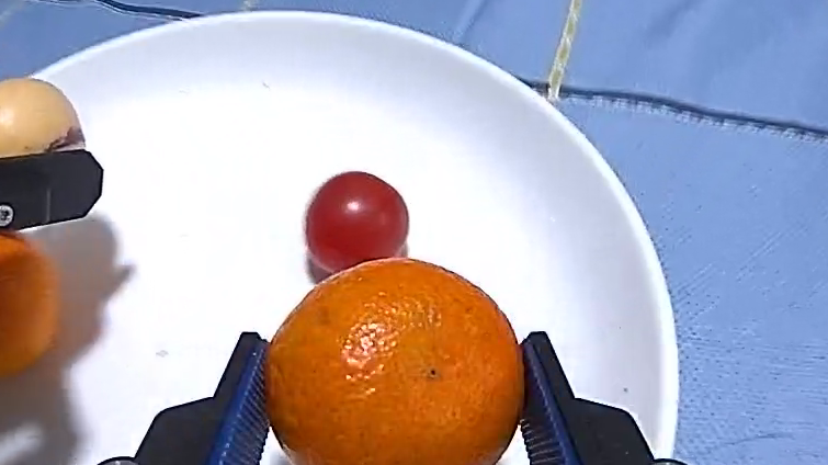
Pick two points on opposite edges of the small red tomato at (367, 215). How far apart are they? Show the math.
Real size ≈ 3.0 cm
Opposite edges: (305, 235), (406, 204)
Apparent size = √((406 − 305)² + (235 − 204)²) = 106 px
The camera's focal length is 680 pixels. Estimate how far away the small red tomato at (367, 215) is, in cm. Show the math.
Depth = focal length × real size ÷ apparent size = 680 × 3.0 ÷ 106 = 19.2 cm
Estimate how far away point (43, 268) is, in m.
0.17
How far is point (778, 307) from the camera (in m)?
0.19
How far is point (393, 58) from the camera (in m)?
0.24
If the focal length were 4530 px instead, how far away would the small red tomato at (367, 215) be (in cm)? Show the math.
Depth = focal length × real size ÷ apparent size = 4530 × 3.0 ÷ 106 = 128.2 cm
